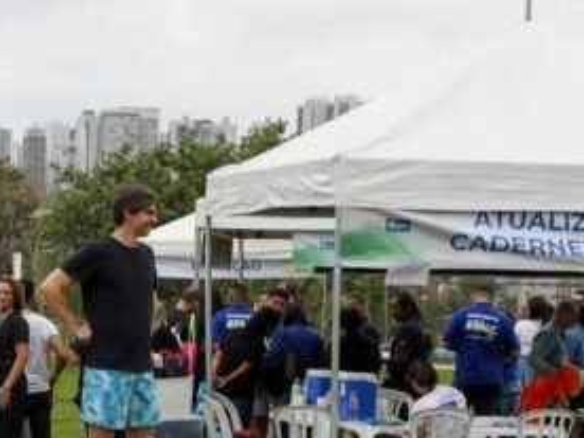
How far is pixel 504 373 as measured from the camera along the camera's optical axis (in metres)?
17.8

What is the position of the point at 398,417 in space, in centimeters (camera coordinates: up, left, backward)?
(-156, -84, -1624)

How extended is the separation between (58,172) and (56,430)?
32.7 m

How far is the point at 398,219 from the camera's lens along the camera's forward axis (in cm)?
1391

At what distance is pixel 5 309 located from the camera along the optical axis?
48.9 ft

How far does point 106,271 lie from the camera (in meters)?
11.5

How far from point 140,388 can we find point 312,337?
4651 mm

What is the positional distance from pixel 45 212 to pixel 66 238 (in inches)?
144

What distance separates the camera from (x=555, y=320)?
17.3m

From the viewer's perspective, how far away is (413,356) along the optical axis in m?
17.4

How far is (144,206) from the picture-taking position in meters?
11.7

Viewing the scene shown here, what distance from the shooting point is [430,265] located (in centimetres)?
1450

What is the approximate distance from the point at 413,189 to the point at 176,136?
43816 millimetres

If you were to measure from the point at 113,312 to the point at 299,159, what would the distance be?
315 centimetres

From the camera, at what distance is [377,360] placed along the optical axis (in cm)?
1598

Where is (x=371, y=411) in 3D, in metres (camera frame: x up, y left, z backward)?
(-1.41, -0.58, -15.16)

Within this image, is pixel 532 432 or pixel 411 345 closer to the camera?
pixel 532 432

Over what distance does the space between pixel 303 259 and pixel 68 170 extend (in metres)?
33.8

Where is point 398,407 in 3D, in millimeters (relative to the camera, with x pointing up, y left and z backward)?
(-1490, -844, -16381)
